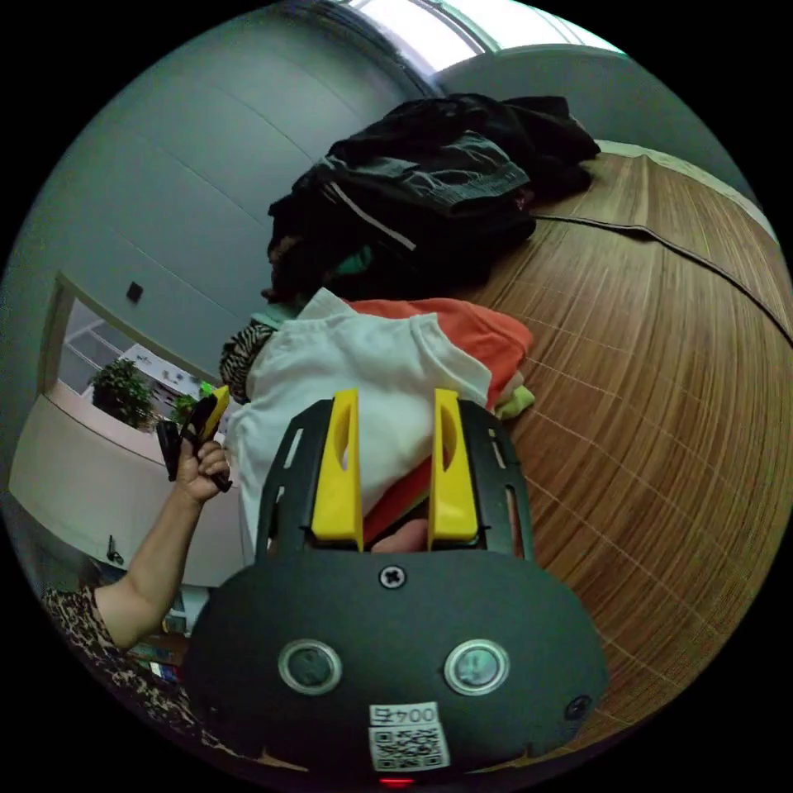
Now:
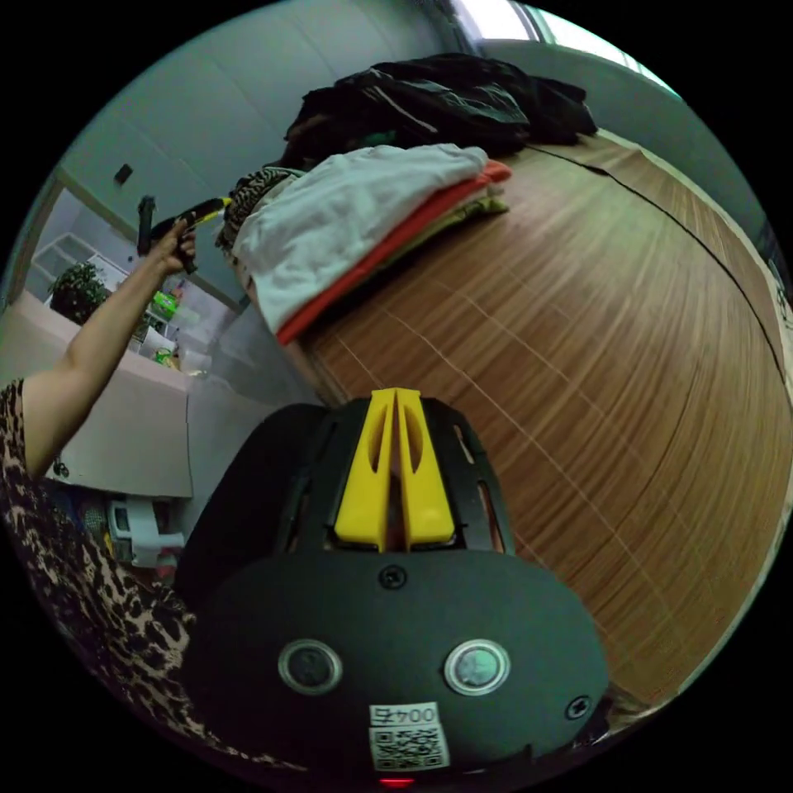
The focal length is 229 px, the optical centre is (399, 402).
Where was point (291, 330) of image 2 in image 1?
hidden
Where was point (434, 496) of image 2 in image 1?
moved
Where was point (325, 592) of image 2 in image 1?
on the gripper
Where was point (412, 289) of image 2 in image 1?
hidden
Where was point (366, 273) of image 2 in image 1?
hidden
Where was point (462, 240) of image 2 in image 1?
hidden
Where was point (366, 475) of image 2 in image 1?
moved
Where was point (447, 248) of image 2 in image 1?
hidden
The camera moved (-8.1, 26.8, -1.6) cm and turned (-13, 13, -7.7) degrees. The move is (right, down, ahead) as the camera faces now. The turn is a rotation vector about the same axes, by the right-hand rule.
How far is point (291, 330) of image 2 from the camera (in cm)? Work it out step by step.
In image 1: hidden, so can't triangulate
Depth by eye ≈ 25.3 cm
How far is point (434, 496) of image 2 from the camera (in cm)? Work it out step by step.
In image 1: it moved, so can't triangulate
Depth by eye ≈ 6.9 cm
